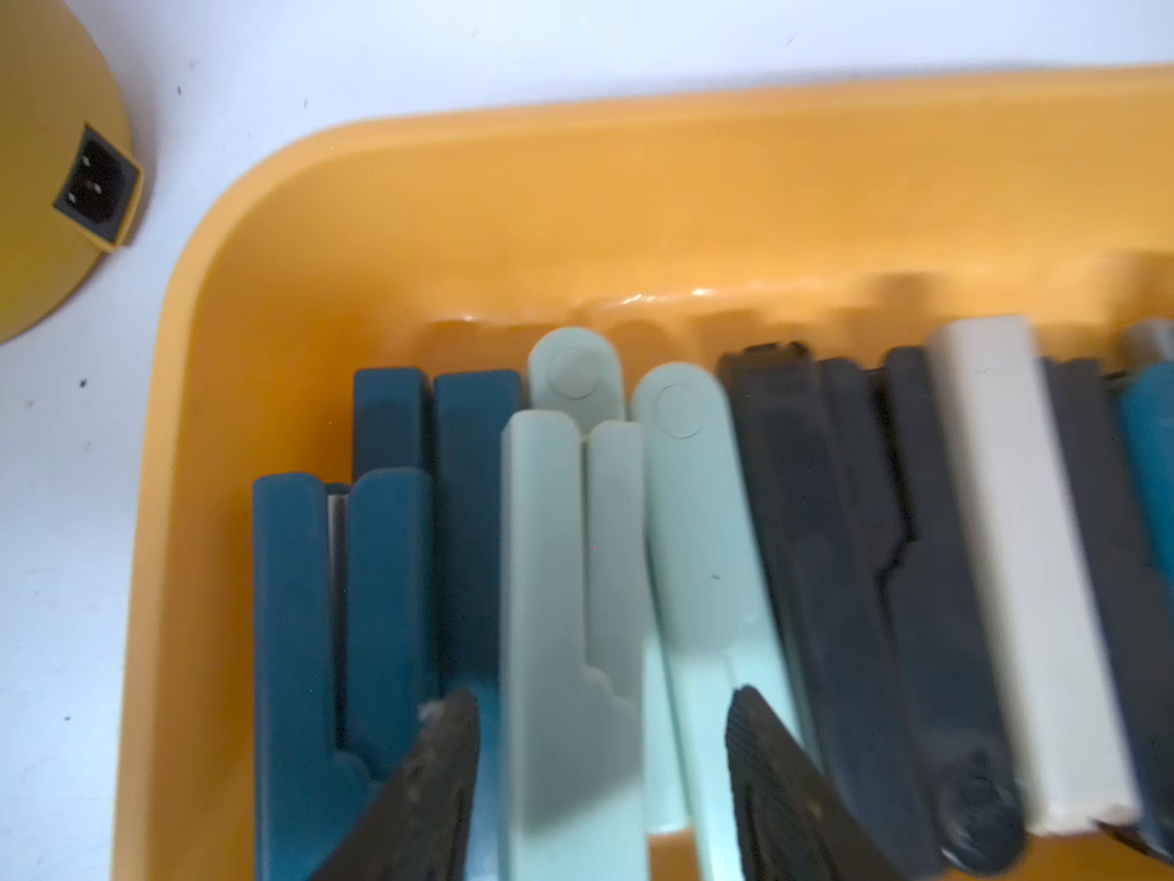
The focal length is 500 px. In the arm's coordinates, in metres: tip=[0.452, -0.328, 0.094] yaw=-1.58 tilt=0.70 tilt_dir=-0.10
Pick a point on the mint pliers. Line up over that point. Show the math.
Mint pliers: at (568, 610)
Where the gripper would land: (593, 682)
Gap right in the image ≈ -0.006 m
Gap up in the image ≈ 0.015 m
Image right, in the arm's axes = (cos(yaw), sin(yaw)) = (cos(-1.58), sin(-1.58)) = (-0.009, -1.000)
Image up, in the arm's axes = (-sin(yaw), cos(yaw)) = (1.000, -0.009)
Move = gap right * image right + gap up * image up = -0.006 * (-0.009, -1.000) + 0.015 * (1.000, -0.009) = (0.015, 0.006) m
Goal = tip + move = (0.452, -0.328) + (0.015, 0.006) = (0.467, -0.322) m
Length of the move = sqrt(0.015^2 + 0.006^2) = 0.016 m
Lined up before moving (within 0.02 m)? 0.016 < 0.02, so yes
